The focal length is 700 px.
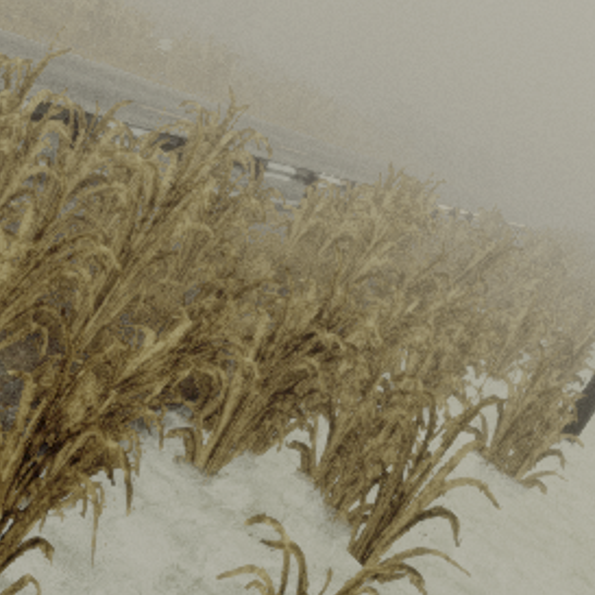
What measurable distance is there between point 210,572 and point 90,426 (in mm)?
2370

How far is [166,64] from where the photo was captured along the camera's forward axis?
2335cm

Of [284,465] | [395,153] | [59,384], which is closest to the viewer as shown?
[59,384]

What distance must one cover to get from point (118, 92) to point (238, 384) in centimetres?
1087

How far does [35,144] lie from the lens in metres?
5.59

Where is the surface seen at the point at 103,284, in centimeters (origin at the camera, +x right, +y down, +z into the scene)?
(-144, -15, 546)

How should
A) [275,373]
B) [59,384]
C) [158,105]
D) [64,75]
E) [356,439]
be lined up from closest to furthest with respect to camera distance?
[59,384], [275,373], [356,439], [64,75], [158,105]

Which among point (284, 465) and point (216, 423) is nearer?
point (216, 423)

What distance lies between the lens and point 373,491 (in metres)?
7.25

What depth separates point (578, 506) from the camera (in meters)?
9.73

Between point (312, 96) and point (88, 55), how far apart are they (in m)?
13.8

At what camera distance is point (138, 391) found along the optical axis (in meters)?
4.52

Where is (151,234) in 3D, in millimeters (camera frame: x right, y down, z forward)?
(-1079, -520, 5332)

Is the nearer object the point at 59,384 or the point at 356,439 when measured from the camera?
the point at 59,384

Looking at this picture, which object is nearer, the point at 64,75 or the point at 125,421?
the point at 125,421

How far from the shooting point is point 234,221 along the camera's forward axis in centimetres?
661

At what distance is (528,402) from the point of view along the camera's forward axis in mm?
7938

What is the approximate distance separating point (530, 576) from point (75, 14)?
60.3 ft

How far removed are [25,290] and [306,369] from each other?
2.23 metres

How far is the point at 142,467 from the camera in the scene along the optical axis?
5559 mm

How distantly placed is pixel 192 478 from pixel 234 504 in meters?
0.51

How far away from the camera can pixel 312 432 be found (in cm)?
616

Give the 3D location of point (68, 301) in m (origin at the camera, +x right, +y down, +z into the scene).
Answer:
(-1.94, -0.03, 6.25)
